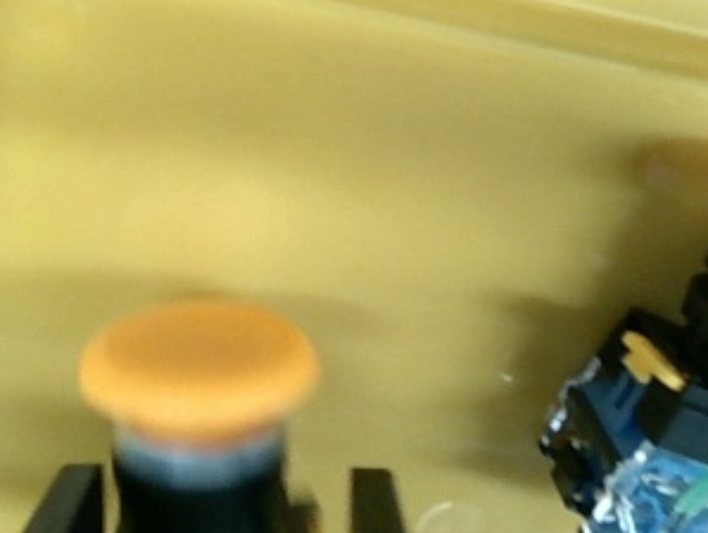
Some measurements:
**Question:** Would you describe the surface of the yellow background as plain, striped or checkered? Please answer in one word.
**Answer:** Plain

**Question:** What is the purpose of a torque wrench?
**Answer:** A torque wrench is used to tighten a fastener to a specified torque.

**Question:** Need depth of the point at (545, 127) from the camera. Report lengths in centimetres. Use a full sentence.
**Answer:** In camera coordinates, the point at (545, 127) has a depth of 17.3 cm.

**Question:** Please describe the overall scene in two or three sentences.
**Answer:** A wrist-mounted or hand-held camera looks down at a smooth yellow surface with a raised edge near the top. A blurry object with a rounded orange top, a greyish band and a dark lower part stands at the lower left, close to dark gripper-like parts at the bottom edge. At the lower right, a cluttered object in black and blue with a small yellow-orange piece is partly cut off by the frame.

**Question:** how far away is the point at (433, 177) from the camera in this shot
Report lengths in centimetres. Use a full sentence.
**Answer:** By my estimate, the point at (433, 177) is 17.4 cm from the camera.

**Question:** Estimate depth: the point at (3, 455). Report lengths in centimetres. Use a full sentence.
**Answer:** From the viewpoint of this photo, the point at (3, 455) is 18.8 cm away.

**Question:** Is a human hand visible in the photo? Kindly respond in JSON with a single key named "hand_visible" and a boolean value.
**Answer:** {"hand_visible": false}

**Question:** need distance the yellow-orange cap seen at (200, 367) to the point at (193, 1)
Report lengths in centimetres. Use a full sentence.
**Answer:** The point at (193, 1) lies at a distance from the yellow-orange cap seen at (200, 367) of about 6.2 cm.

